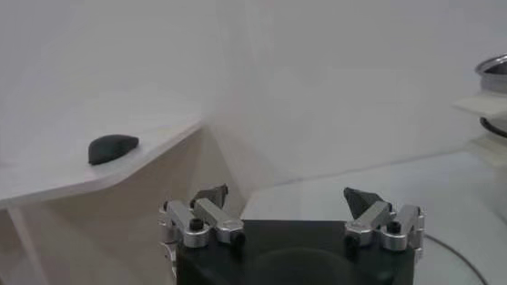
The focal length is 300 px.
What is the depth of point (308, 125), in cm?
69.9
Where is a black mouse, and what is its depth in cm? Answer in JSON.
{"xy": [108, 147], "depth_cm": 51.8}
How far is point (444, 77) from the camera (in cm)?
64.1
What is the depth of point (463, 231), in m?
0.422
